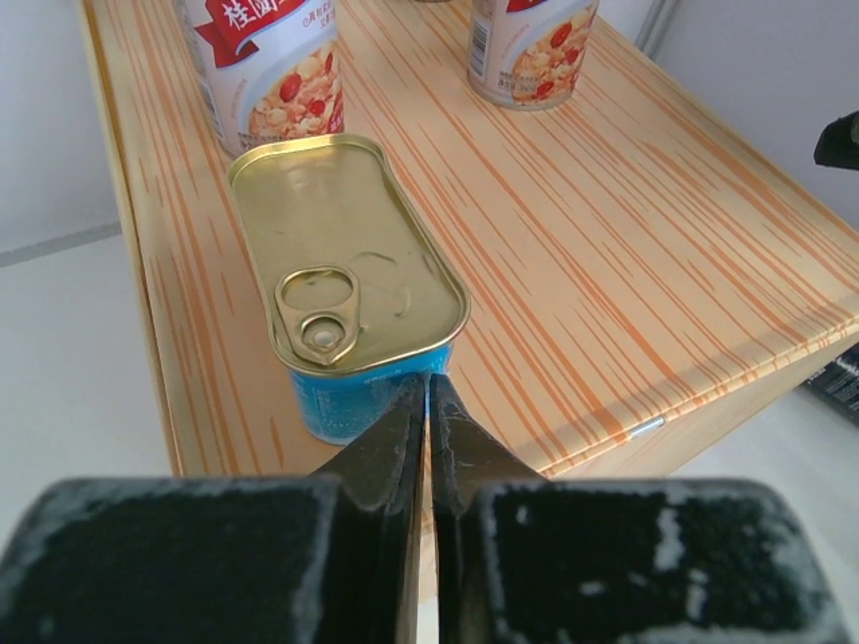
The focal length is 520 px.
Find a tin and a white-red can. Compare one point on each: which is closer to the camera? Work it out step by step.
Tin: pixel (365, 301), depth ~ 14.5 cm
White-red can: pixel (266, 59), depth ~ 20.8 cm
Compare the depths: 14.5 < 20.8
Closer: tin
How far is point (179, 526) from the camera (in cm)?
3.2
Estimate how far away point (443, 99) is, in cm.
29.1
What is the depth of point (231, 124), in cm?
23.3
